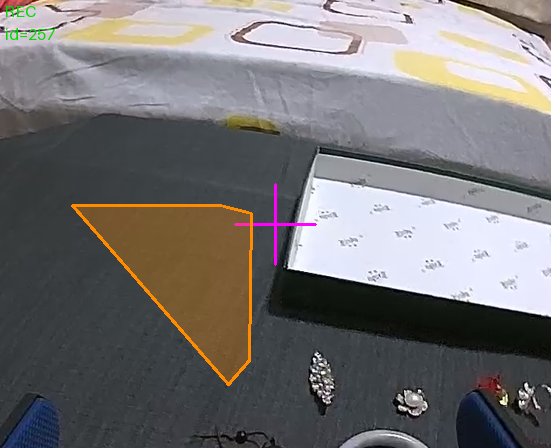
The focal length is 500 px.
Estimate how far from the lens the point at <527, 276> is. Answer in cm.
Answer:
41.9
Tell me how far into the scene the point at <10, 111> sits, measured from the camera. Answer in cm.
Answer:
74.2
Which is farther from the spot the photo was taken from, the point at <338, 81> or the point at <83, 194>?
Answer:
point at <338, 81>
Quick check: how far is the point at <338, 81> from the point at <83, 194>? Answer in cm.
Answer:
37.9
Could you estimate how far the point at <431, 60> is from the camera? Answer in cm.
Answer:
78.3
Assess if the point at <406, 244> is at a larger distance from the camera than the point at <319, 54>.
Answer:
no
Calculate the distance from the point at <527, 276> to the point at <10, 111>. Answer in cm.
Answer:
79.3
